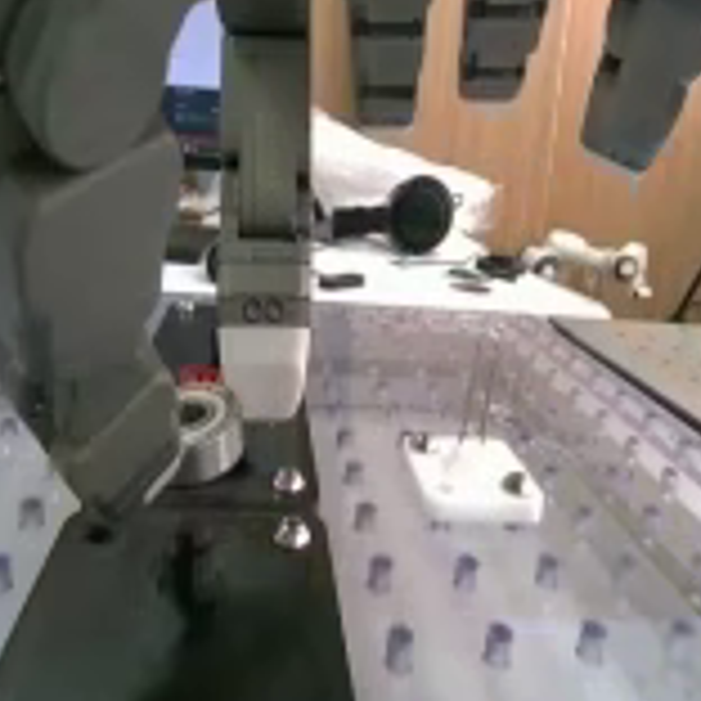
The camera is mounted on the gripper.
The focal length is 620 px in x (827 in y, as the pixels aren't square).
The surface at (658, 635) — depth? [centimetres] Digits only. 15.3
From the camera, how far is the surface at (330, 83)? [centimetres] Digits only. 251.9
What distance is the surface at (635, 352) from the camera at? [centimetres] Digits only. 37.7
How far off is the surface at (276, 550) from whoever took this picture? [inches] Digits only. 6.1
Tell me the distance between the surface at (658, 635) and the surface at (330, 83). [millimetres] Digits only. 2532
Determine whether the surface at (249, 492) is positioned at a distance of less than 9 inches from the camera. yes
